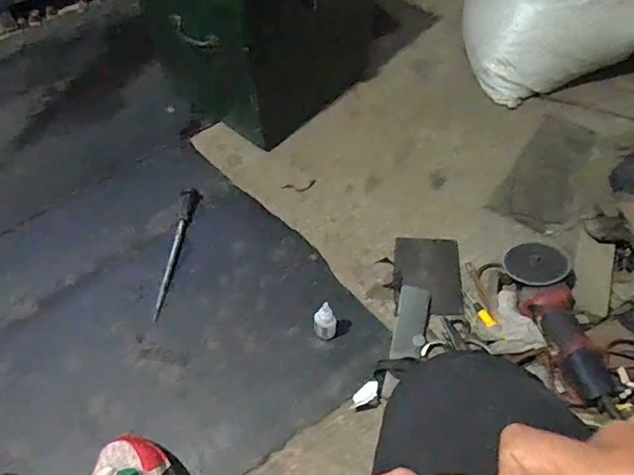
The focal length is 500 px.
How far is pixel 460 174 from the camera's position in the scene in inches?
37.30

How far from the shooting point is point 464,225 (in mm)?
899

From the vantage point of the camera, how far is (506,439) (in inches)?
9.42

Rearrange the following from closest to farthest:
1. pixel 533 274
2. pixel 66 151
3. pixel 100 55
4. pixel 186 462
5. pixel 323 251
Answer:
pixel 186 462, pixel 533 274, pixel 323 251, pixel 66 151, pixel 100 55

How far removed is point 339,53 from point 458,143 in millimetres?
306

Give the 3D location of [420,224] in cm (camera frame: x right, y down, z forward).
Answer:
(18.9, -2.3, 91.1)

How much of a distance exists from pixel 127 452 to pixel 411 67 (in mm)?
911

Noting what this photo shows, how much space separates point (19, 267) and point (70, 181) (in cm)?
19.3

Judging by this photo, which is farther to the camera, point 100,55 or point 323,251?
point 100,55

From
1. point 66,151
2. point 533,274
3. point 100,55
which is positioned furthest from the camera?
point 100,55

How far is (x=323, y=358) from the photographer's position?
2.508 ft

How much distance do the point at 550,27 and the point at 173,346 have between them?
0.90 meters

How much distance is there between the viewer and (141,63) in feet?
3.49

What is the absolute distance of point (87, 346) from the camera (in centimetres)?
75.6

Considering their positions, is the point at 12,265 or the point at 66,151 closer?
the point at 12,265

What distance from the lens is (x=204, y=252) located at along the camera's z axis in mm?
832

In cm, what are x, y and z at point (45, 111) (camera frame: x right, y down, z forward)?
(-54.9, -25.5, 100.3)

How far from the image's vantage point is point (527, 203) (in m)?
0.92

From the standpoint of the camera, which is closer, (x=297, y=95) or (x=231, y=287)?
(x=231, y=287)

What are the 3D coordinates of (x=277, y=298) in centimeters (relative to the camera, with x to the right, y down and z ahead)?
(-6.3, 9.9, 80.2)

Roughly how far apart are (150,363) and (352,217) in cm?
41.2

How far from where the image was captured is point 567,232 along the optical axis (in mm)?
823

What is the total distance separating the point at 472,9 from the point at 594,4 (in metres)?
0.23
